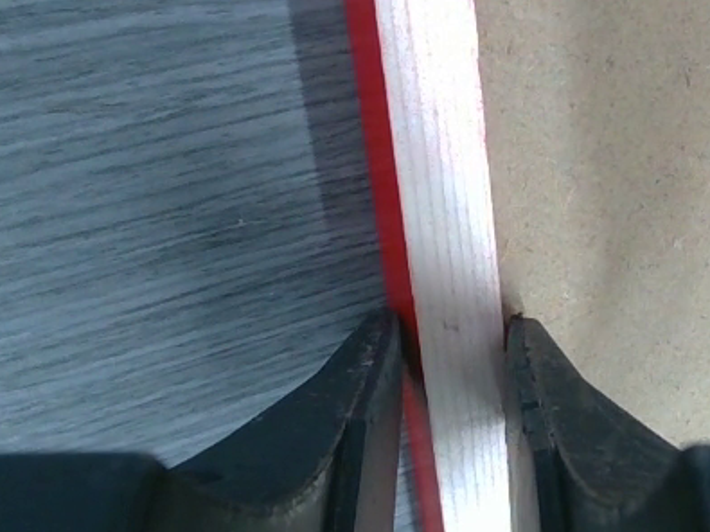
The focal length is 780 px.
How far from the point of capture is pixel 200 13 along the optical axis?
123mm

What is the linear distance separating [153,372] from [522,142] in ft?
0.252

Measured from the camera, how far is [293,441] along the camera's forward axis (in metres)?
0.087

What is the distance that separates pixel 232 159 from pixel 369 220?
0.027 metres

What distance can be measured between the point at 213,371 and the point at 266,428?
5.6cm

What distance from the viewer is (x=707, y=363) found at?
16.4cm

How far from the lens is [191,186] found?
0.437 ft

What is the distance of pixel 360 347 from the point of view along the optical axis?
4.86 inches

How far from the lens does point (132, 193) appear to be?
0.431ft

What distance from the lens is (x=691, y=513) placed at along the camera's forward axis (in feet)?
0.127

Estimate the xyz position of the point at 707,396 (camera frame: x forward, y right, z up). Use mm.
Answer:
(168, 80, -30)

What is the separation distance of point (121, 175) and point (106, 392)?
0.129 feet

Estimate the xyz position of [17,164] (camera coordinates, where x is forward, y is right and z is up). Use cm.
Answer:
(12.6, -5.1, 1.6)

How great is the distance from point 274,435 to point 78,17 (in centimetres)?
7.1

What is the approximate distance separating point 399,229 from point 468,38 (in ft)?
0.110

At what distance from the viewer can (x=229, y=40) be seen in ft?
0.413

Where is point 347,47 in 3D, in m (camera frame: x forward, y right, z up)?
(0.131, -0.001, 0.037)

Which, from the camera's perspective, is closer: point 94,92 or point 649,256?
point 94,92

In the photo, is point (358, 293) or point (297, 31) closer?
point (297, 31)

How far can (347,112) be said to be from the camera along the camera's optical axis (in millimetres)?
135
